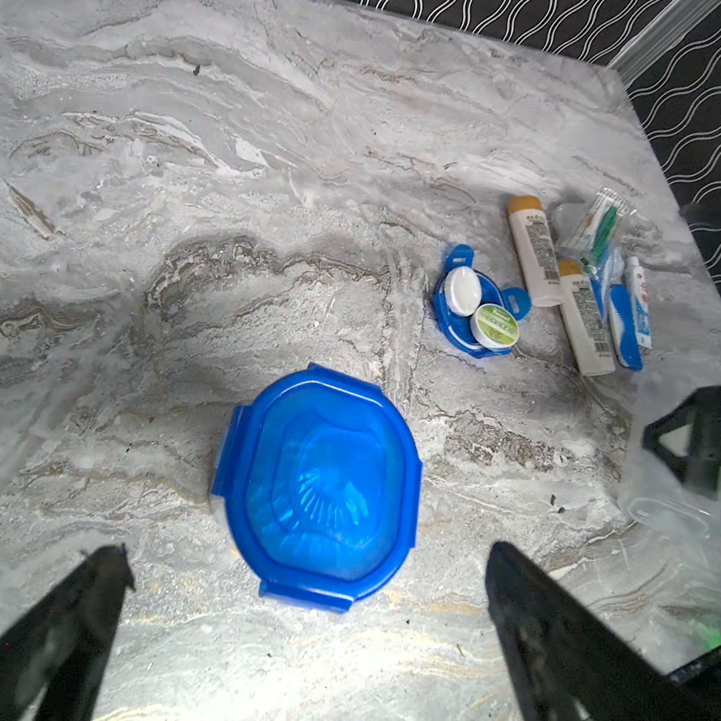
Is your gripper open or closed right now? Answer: My gripper is open, with its two fingers spread wide apart.
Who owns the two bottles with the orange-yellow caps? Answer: I can't tell from the photo who owns them.
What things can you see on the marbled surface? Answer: A large blue-lidded container, a small blue holder with two round tubs, two capped bottles, a small tube, a blue comb-like item and clear plastic packaging.
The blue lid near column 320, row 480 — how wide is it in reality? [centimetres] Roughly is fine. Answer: 9 cm
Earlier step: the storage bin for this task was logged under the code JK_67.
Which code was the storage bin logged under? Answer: JK_67
